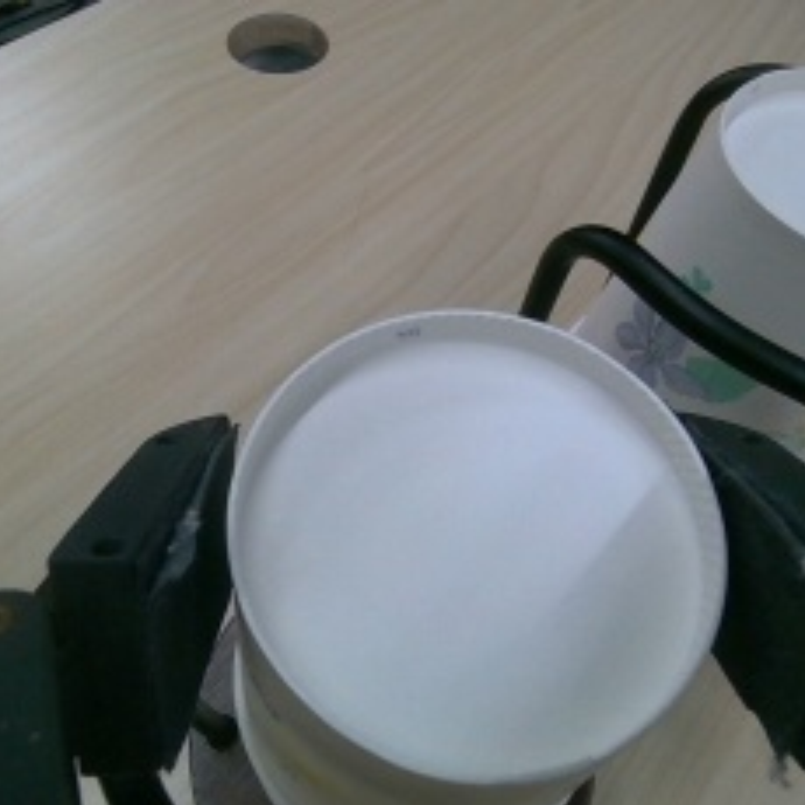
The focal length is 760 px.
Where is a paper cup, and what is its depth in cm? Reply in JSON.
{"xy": [477, 526], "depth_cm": 8.3}
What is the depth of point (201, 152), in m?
0.327
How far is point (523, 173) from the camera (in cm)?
33.4
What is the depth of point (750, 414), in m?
0.151
